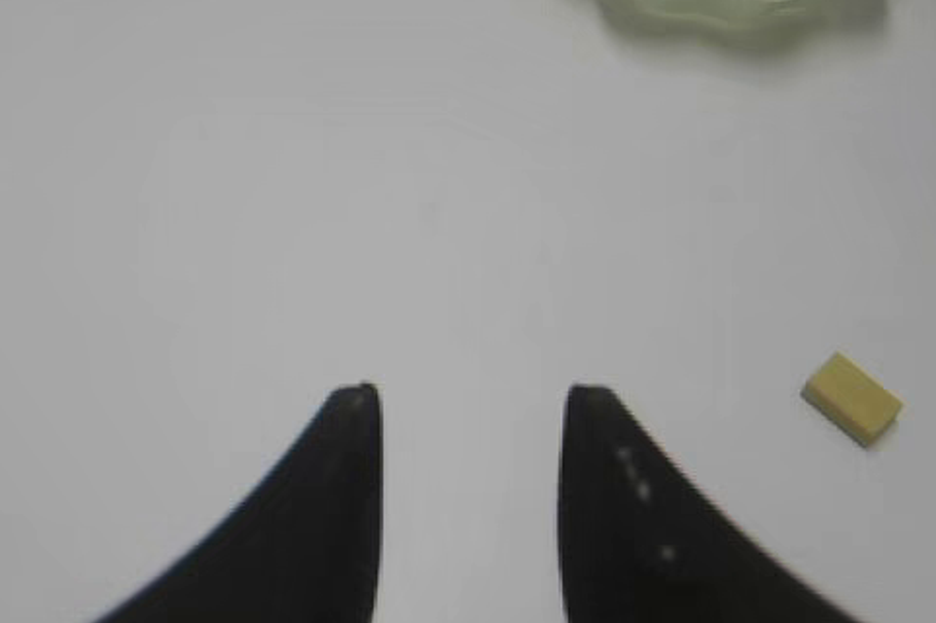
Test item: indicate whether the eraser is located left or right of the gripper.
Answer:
right
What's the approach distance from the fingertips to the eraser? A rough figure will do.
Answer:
23 cm
